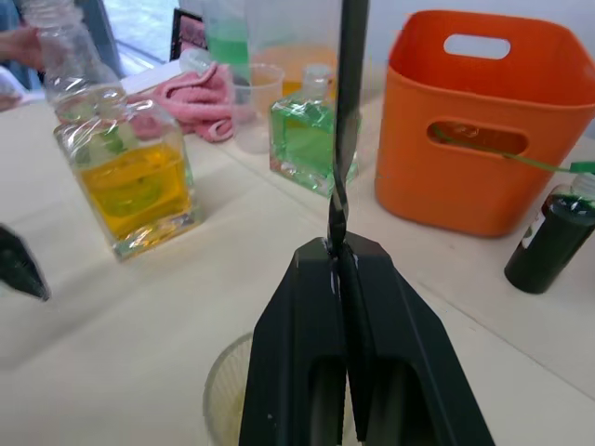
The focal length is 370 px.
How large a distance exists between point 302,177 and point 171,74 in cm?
39.3

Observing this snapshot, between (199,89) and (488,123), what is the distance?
1.274ft

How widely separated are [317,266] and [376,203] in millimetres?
340

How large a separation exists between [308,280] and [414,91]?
0.254m

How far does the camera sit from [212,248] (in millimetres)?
349

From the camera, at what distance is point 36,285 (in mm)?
183

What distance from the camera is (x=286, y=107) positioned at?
38.1 cm

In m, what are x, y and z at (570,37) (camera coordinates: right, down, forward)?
(0.275, -0.185, 0.362)

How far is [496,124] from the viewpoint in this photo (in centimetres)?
27.2

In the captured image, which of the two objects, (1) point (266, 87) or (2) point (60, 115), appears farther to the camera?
(1) point (266, 87)

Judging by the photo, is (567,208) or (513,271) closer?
(567,208)

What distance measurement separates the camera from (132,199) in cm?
30.9

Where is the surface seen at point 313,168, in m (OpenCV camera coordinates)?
(0.017, -0.056, 0.396)

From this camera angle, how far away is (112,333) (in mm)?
279

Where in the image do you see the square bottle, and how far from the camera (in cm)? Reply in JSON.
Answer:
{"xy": [136, 182], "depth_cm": 30.3}

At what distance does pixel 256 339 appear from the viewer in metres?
0.065

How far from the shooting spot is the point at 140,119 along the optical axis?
0.292 metres

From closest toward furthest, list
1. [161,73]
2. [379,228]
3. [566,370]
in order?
[566,370] < [379,228] < [161,73]
